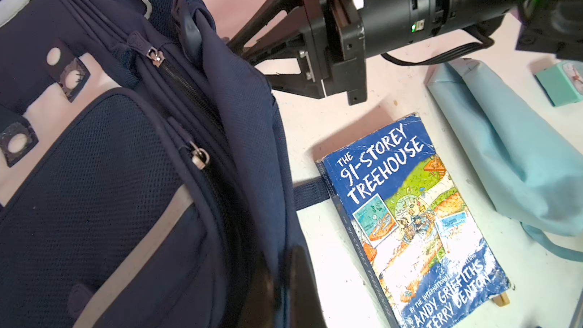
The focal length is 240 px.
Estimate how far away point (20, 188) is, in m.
0.16
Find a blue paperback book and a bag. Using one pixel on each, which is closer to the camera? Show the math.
Blue paperback book: pixel (433, 270), depth ≈ 25.2 cm
Bag: pixel (547, 188), depth ≈ 28.3 cm
Comparison: 25.2 < 28.3
Closer to the camera: blue paperback book
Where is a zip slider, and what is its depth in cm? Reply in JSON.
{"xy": [137, 42], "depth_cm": 18.3}
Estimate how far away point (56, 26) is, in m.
0.21
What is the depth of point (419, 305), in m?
0.24
